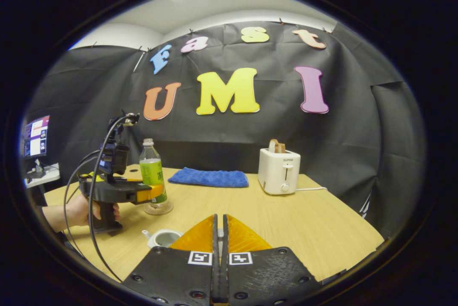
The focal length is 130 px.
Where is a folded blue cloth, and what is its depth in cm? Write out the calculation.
Position in the image: (208, 177)
Opposite edges: (172, 175), (248, 180)
Span in the image = √((248 − 172)² + (180 − 175)²) = 76 px
True span ≈ 35.4 cm
Distance = focal length × true span ÷ span in the image = 130 × 35.4 ÷ 76 = 60.6 cm
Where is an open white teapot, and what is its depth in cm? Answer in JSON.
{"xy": [161, 237], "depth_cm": 16.2}
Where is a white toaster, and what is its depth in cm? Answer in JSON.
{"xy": [279, 170], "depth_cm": 42.5}
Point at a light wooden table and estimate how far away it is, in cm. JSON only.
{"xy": [289, 225], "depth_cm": 26.2}
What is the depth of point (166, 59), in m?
0.777
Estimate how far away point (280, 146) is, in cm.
49.7
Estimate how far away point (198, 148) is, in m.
0.749
